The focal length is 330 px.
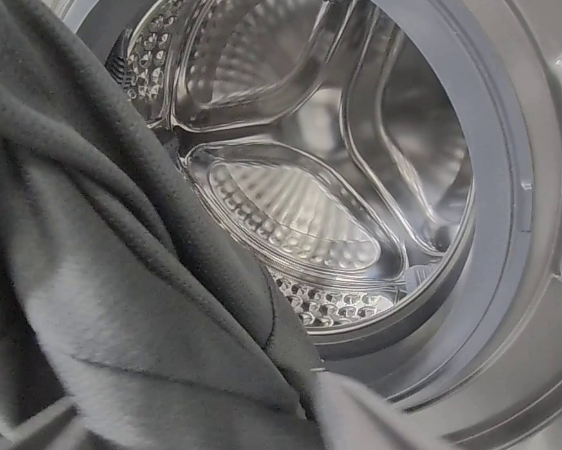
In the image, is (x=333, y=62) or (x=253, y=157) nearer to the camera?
(x=333, y=62)

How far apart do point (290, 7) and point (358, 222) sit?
12.11 inches

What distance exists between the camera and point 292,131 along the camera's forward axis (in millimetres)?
449

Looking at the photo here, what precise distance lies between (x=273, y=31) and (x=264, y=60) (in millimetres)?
40

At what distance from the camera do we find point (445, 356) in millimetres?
163

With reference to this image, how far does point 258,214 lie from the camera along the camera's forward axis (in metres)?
0.54

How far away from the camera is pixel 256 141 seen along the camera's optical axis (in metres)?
0.48

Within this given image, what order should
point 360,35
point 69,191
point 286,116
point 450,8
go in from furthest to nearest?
1. point 286,116
2. point 360,35
3. point 450,8
4. point 69,191

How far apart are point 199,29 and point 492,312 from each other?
0.48m

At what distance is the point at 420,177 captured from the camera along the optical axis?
42.4cm

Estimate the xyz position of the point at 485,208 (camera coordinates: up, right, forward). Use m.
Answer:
(0.006, 0.084, 0.129)

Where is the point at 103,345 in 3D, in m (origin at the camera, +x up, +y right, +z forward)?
(-0.027, -0.037, 0.063)

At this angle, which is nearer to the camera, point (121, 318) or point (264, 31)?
point (121, 318)

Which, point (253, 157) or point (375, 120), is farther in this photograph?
point (253, 157)

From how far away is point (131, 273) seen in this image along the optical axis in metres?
0.07

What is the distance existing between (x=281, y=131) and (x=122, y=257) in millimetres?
416

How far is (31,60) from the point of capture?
5.0 centimetres

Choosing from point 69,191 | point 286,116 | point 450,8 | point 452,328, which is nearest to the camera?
point 69,191

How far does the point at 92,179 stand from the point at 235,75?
44.0 centimetres

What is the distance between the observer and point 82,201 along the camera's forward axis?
62mm

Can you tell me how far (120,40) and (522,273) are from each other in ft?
0.93

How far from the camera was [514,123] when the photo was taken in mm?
111

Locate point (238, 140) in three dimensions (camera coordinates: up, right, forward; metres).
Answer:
(0.128, -0.062, 0.492)
